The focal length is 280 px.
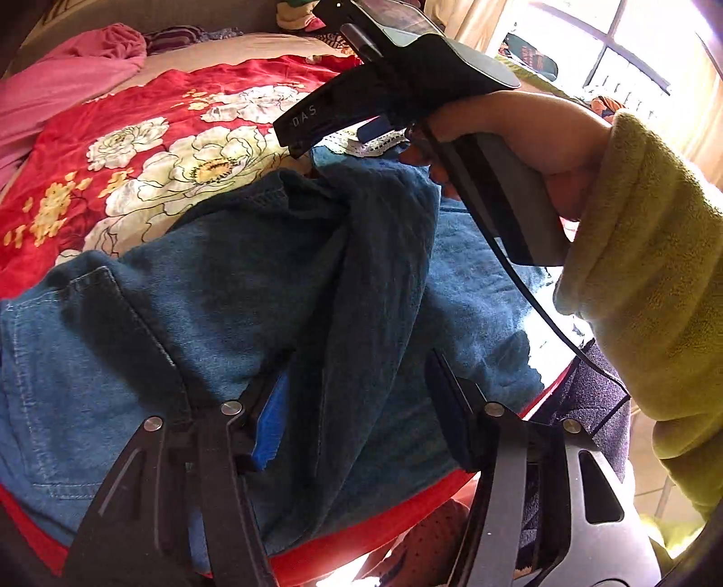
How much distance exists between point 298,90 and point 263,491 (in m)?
0.46

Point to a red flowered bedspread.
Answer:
[136,104]

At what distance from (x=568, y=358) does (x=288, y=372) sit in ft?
0.71

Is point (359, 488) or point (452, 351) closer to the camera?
point (359, 488)

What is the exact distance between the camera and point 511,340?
16.3cm

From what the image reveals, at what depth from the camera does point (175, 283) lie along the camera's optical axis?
91 mm

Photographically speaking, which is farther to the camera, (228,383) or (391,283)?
(391,283)

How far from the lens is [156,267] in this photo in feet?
0.29

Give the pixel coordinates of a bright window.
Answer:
[633,45]

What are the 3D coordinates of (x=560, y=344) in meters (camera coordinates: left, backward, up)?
(-0.167, -0.186, -0.047)

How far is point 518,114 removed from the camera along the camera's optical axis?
0.258ft

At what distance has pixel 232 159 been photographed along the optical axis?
0.20 metres

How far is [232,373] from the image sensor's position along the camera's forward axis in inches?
3.74

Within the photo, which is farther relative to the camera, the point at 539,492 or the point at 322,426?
the point at 322,426

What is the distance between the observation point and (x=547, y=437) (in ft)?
0.20

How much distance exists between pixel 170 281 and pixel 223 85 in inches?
17.32

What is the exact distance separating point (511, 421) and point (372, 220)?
10.8cm

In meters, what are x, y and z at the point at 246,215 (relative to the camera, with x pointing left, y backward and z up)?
(0.054, -0.122, 0.034)

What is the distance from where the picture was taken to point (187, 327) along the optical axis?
88 millimetres
